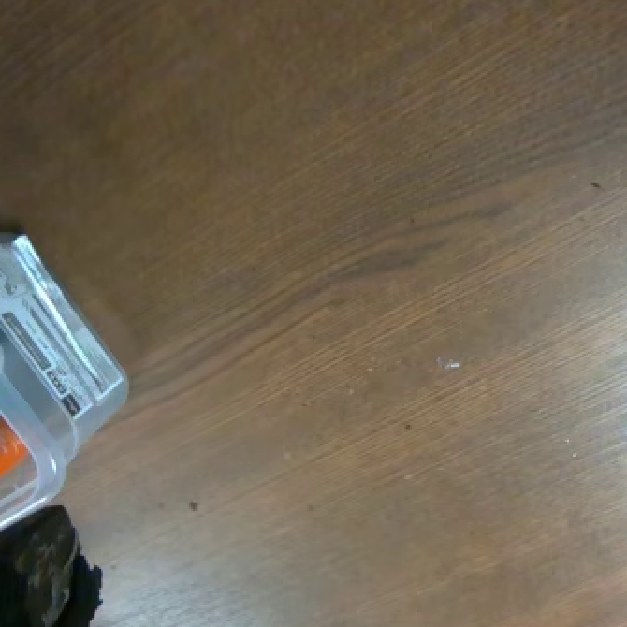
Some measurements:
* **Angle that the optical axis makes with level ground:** 72 degrees
